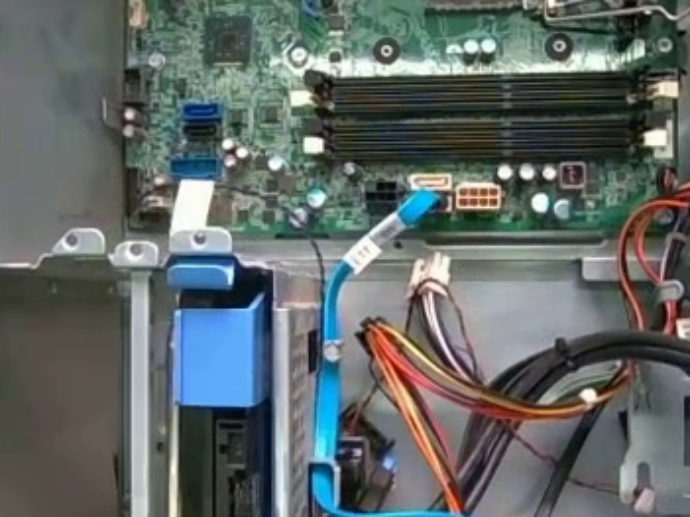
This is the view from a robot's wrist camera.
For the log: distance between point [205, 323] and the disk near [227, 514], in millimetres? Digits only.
52
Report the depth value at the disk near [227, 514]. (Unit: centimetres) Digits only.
20.8
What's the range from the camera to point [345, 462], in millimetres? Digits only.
321
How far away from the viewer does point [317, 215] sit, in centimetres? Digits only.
34.5
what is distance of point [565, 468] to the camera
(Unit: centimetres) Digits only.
33.7
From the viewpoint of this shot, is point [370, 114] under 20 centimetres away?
no
